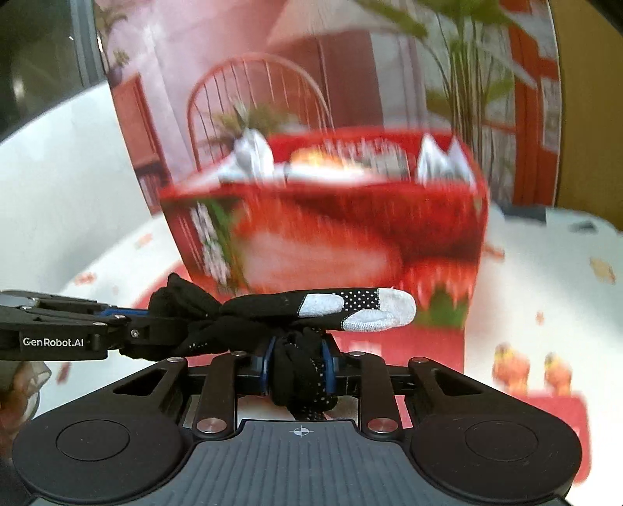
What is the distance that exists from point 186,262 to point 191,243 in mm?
36

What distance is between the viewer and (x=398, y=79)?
0.46m

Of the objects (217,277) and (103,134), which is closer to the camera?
(217,277)

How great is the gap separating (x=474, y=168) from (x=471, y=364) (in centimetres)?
16.1

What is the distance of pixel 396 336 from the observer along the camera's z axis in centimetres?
23.9

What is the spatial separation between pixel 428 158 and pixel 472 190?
0.12 m

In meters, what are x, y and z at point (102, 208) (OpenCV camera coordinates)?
(-0.835, -0.272, 1.015)

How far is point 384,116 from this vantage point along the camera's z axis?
0.52 meters

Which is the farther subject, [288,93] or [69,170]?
[69,170]

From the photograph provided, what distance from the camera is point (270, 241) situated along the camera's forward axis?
0.829ft

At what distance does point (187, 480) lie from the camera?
3.9 centimetres

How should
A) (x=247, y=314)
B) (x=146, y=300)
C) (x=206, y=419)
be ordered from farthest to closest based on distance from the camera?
(x=146, y=300)
(x=247, y=314)
(x=206, y=419)

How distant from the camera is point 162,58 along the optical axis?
584mm

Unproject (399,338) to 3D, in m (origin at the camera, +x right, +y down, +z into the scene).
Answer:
(0.087, 0.057, 0.236)

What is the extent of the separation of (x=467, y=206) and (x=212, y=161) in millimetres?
735

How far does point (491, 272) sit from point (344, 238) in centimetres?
19.2

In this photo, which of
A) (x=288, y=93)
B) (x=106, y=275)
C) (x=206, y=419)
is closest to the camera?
(x=206, y=419)

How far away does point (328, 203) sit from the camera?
207 mm

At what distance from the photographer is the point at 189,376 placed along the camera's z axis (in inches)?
3.29

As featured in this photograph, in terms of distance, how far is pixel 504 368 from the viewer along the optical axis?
182mm

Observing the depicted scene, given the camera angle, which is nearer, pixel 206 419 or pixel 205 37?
pixel 206 419

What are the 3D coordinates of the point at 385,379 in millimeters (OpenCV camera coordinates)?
(25, 31, 77)

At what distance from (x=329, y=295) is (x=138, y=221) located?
1247 mm
